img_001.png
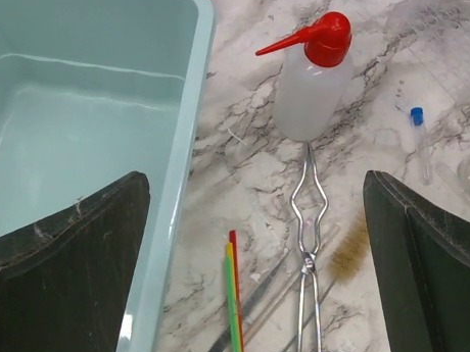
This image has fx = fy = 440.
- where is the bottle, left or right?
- Right
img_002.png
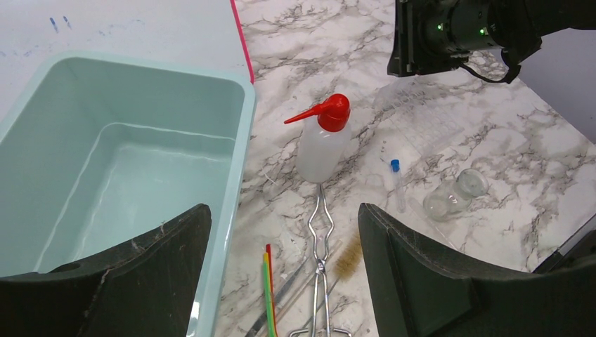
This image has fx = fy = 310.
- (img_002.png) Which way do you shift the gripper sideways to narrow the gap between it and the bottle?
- Right
